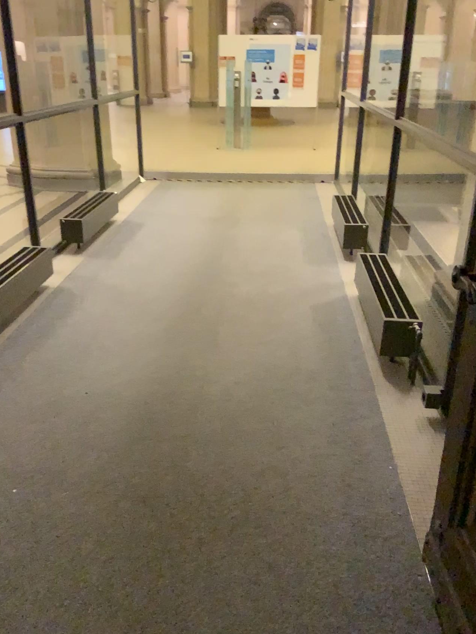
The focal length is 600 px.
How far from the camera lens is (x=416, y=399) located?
2995 mm

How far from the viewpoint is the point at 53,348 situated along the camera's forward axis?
11.3 feet

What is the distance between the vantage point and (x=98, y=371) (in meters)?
3.20

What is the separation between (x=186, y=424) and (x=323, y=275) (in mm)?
2180

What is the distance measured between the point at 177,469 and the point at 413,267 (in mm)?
2761

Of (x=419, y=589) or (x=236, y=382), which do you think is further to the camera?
(x=236, y=382)

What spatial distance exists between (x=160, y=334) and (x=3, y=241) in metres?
1.86

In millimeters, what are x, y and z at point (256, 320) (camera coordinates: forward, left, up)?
(3815, -117, -23)

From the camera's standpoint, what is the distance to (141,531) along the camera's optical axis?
2.11m

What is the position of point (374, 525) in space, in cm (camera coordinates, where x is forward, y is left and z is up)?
(215, -49, -75)

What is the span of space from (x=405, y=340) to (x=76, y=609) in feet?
6.83

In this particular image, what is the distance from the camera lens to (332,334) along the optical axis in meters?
3.64

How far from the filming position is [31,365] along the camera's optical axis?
3.25 m

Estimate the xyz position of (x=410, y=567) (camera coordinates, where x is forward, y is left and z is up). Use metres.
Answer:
(1.97, -0.57, -0.82)

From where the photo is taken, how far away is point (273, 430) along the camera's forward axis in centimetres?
270

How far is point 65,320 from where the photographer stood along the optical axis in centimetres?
381

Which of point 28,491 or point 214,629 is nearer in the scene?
point 214,629

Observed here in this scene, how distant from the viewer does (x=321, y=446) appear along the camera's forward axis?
2.59 meters

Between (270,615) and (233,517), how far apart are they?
0.43m

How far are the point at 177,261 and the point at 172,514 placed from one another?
2.91m

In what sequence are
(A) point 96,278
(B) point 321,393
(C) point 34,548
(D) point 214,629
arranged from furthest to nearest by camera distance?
(A) point 96,278 → (B) point 321,393 → (C) point 34,548 → (D) point 214,629

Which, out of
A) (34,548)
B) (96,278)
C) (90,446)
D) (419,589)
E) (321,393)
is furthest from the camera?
(96,278)

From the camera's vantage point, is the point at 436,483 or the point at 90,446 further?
the point at 90,446
